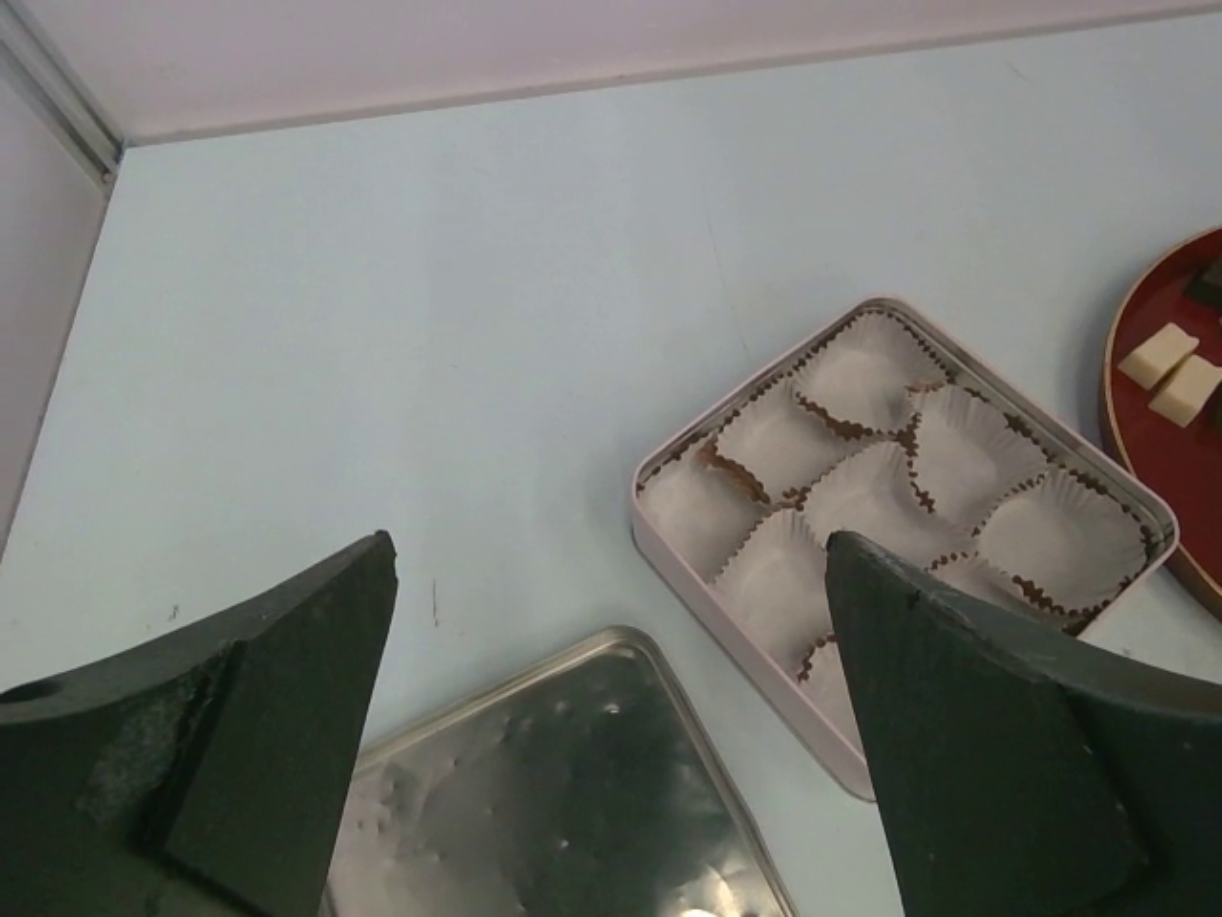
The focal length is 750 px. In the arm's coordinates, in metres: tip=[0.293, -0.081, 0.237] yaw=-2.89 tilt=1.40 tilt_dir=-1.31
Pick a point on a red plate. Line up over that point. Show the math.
Red plate: at (1177, 463)
Where the gripper would land: (645, 739)
Offset right in the image ≈ 0.281 m
Offset up in the image ≈ 0.130 m
Image right, in the arm's axes = (cos(yaw), sin(yaw)) = (cos(-2.89), sin(-2.89)) = (-0.969, -0.249)
Image up, in the arm's axes = (-sin(yaw), cos(yaw)) = (0.249, -0.969)
Move = offset right × image right + offset up × image up = 0.281 × (-0.969, -0.249) + 0.130 × (0.249, -0.969) = (-0.240, -0.196) m
Target = tip + move = (0.293, -0.081) + (-0.240, -0.196) = (0.053, -0.277) m
Length of the move = √((-0.240)² + (-0.196)²) = 0.310 m
Already lined up (within 0.02 m)? 0.310 ≥ 0.02, so no
